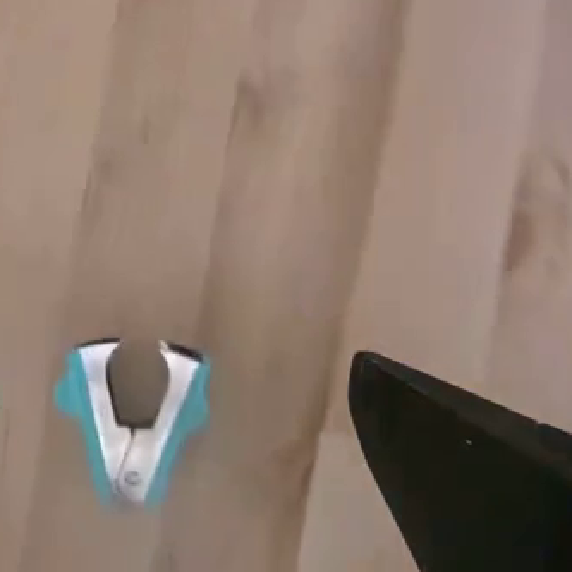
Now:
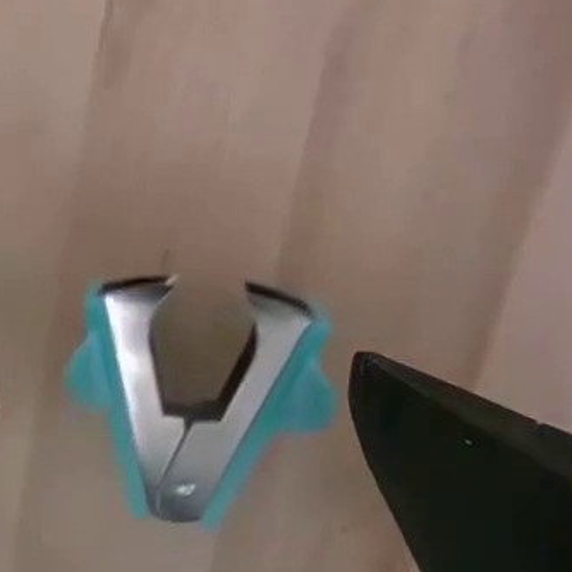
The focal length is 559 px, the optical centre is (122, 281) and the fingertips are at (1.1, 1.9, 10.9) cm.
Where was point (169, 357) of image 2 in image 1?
[122, 393]
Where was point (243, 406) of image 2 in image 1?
[164, 418]
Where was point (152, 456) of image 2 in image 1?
[110, 453]
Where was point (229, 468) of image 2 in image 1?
[160, 461]
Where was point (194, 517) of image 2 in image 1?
[140, 499]
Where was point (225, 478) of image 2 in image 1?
[159, 468]
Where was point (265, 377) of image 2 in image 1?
[176, 400]
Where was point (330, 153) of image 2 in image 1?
[223, 260]
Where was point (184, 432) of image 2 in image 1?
[130, 436]
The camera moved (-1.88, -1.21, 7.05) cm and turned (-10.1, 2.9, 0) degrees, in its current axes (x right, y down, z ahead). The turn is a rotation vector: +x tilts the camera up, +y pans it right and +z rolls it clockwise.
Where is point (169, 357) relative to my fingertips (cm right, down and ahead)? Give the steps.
In image 1: (122, 393)
Lens distortion: small
With the camera's turn undone = (122, 393) rotated by (10.1, -2.9, 0) degrees = (94, 293)
Shift in x = 94 - 169 = -75 px
Pixels from centre = 94 - 122 = -28 px
Depth = (focal length * move right - pixels from centre * move ahead) / shift = (559 * (-1.88) - (-28) * 7.05) / (-75) = (-1050.92 - (-197.4)) / (-75) = -853.52 / (-75) = 11.4 cm
Right of the camera = (x - centre x) * depth / focal length = (169 - 122) * 11.4 / 559 = 1.0 cm
Down from the camera = (y - centre y) * depth / focal length = (357 - 281) * 11.4 / 559 = 1.5 cm
From the fingertips = (right, down, depth) - fingertips = (1.0, 1.5, 11.4) - (1.1, 1.9, 10.9) = (-0.1, -0.4, 0.5) cm
Between the fingers? maybe
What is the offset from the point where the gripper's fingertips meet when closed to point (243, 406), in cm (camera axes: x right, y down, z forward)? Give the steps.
In image 1: (164, 418)
Lens distortion: small
With the camera's turn undone = (164, 418) rotated by (10.1, -2.9, 0) degrees = (135, 317)
Shift in x = 135 - 243 = -108 px
Pixels from centre = 135 - 122 = 13 px
Depth = (focal length * move right - pixels from centre * move ahead) / shift = (559 * (-1.88) - 13 * 7.05) / (-108) = (-1050.92 - 91.65) / (-108) = -1142.57 / (-108) = 10.6 cm
Right of the camera = (x - centre x) * depth / focal length = (243 - 122) * 10.6 / 559 = 2.3 cm
Down from the camera = (y - centre y) * depth / focal length = (406 - 281) * 10.6 / 559 = 2.4 cm
From the fingertips = (right, down, depth) - fingertips = (2.3, 2.4, 10.6) - (1.1, 1.9, 10.9) = (1.2, 0.5, -0.3) cm
Between the fingers? yes
